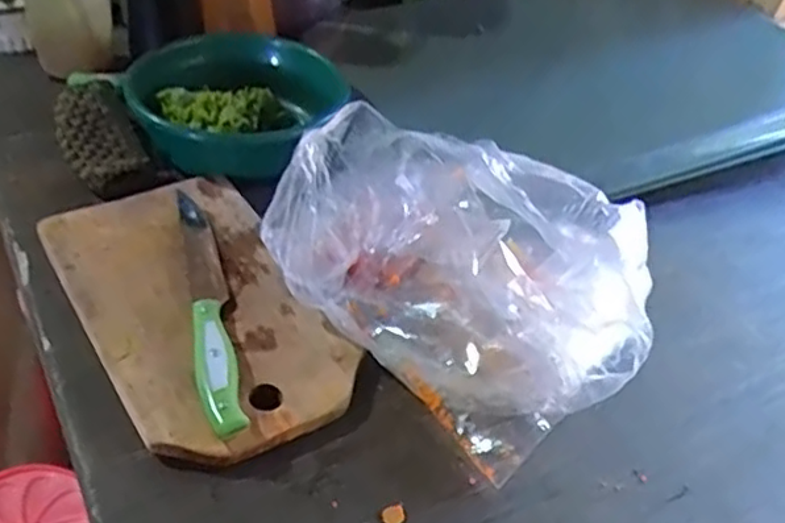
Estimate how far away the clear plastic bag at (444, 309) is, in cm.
51.0
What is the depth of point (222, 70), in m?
0.658
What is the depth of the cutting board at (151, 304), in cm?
53.6
